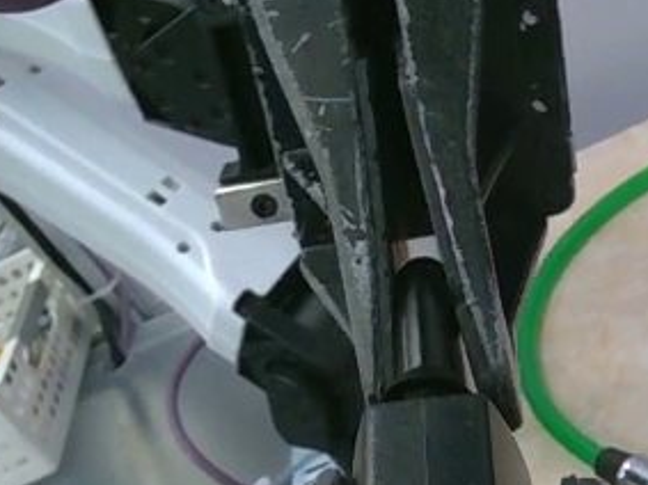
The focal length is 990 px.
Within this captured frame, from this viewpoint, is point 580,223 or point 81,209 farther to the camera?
point 580,223

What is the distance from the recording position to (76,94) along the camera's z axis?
49.0 centimetres

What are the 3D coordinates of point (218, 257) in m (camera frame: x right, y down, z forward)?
(-0.045, 0.008, 0.459)

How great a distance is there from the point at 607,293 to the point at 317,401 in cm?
21.8

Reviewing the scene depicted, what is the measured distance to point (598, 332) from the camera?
0.55m

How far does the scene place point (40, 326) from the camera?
2.587 feet

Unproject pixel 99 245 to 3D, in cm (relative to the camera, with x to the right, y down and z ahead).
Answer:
(-10.2, 0.3, 49.3)

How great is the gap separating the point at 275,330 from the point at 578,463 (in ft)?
0.56

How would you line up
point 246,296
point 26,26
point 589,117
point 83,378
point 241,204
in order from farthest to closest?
point 83,378, point 589,117, point 246,296, point 26,26, point 241,204

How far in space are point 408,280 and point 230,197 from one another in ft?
0.26

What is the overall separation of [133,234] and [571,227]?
0.951ft

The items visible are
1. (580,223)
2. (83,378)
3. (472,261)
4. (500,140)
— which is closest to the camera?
(472,261)

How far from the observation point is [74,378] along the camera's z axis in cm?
81.3

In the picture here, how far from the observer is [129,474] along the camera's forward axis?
69.1cm

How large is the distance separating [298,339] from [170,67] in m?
0.14

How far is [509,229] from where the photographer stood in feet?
0.64

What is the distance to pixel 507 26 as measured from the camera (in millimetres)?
191

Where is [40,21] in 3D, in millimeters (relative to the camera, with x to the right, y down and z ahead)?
(-94, -74, 370)

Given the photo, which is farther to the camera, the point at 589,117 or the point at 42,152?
the point at 589,117

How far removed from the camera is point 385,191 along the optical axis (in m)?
0.17

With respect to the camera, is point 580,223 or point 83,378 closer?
point 580,223

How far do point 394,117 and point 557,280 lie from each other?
1.522 feet

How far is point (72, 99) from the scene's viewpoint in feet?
1.60
